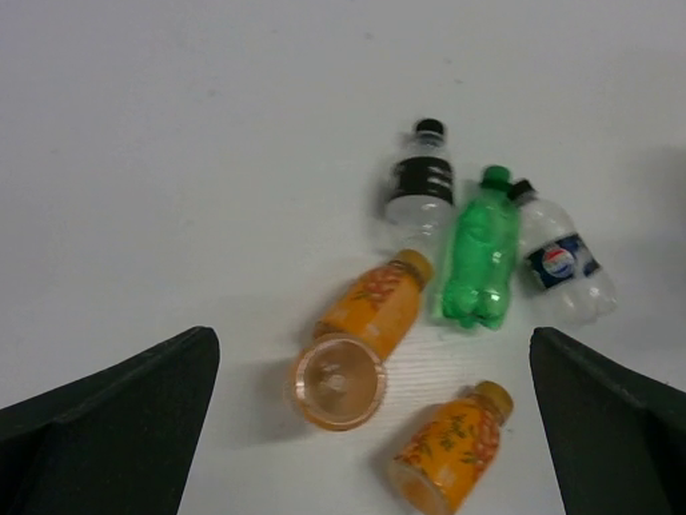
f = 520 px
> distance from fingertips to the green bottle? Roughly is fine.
Around 33 cm.
